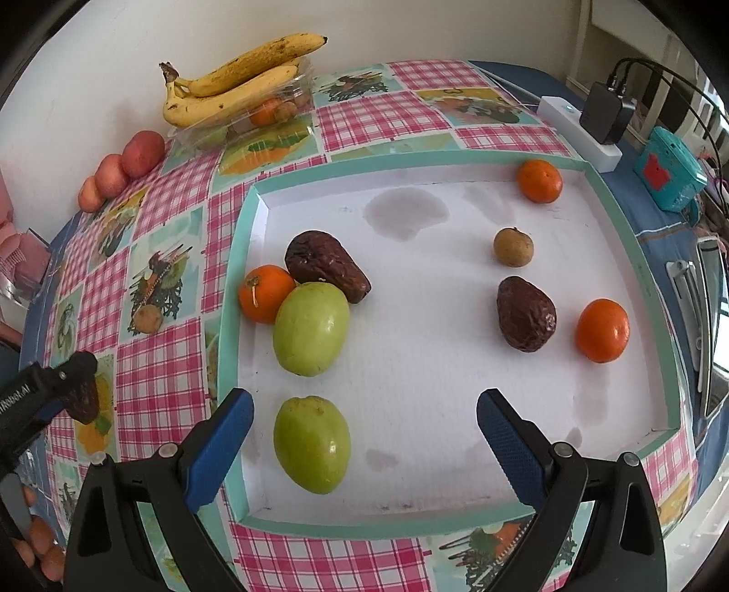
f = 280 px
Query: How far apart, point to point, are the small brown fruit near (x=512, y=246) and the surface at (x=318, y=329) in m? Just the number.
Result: 0.121
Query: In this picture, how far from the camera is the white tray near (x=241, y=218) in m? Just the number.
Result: 0.175
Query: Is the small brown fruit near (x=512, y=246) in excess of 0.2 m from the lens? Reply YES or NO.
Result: NO.
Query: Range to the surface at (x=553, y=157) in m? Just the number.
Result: 0.162
